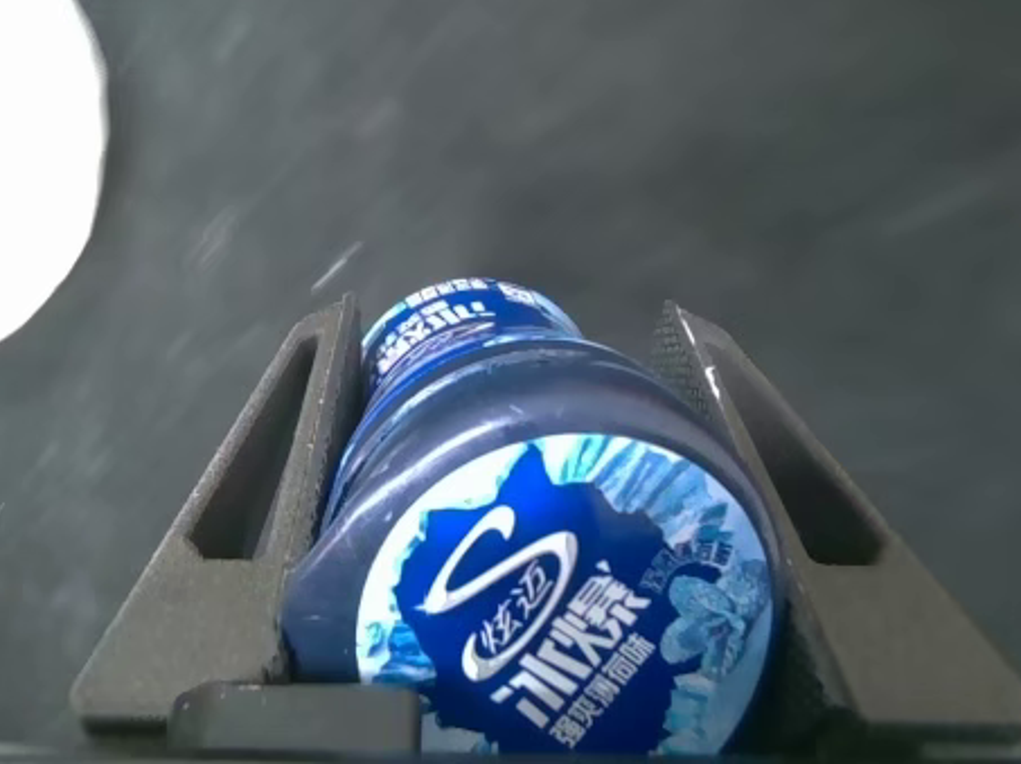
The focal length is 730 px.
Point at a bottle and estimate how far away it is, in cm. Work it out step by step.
Position in the image: (533, 580)
Opposite edges: (337, 475), (776, 613)
Apparent span = √((776 - 337)² + (613 - 475)²) = 460 px
Real span ≈ 4.7 cm
Depth = focal length × real span / apparent span = 730 × 4.7 / 460 = 7.5 cm
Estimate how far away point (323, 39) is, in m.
0.16
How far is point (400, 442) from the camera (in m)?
0.07
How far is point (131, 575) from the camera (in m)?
0.19
